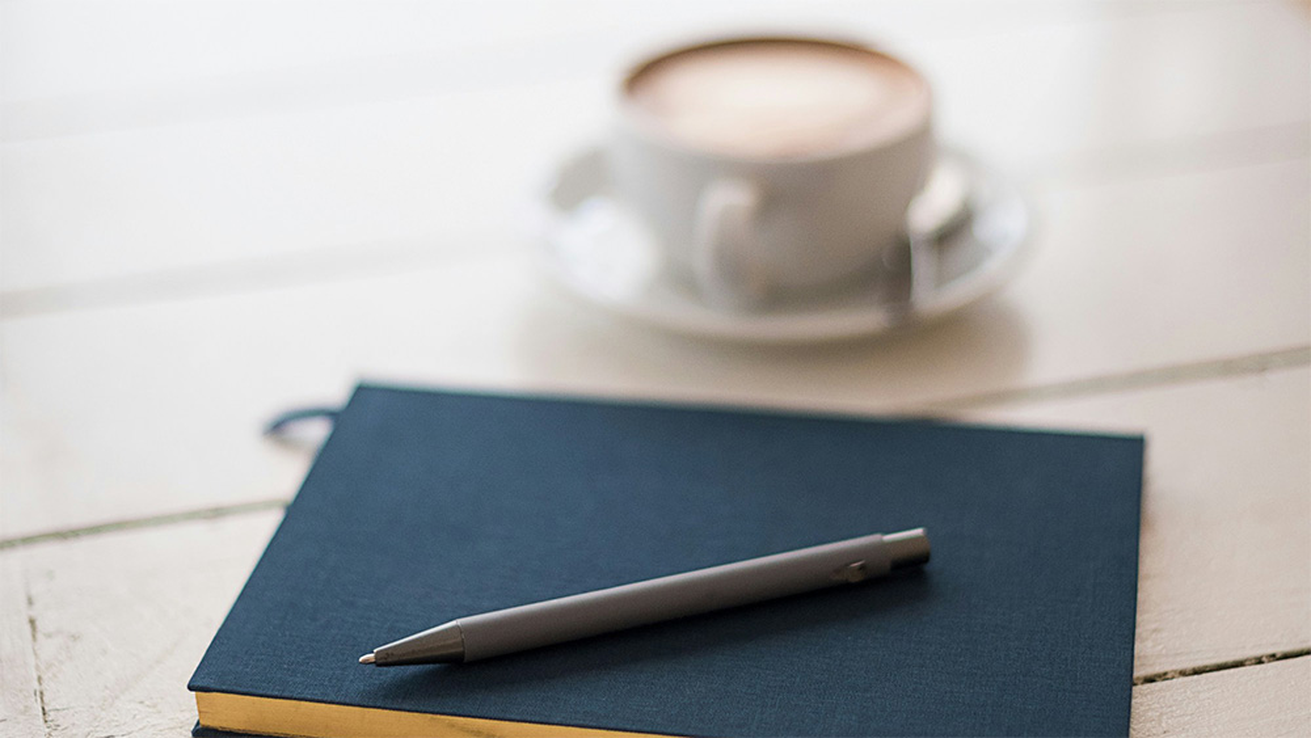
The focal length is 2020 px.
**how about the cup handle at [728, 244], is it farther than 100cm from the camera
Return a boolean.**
false

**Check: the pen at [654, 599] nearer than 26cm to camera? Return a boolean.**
false

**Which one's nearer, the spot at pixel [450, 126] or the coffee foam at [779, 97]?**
the coffee foam at [779, 97]

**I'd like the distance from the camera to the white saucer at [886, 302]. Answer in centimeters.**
around 63.2cm

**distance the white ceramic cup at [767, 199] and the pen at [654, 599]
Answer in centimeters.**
around 15.0cm

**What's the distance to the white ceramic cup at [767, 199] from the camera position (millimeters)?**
around 607mm

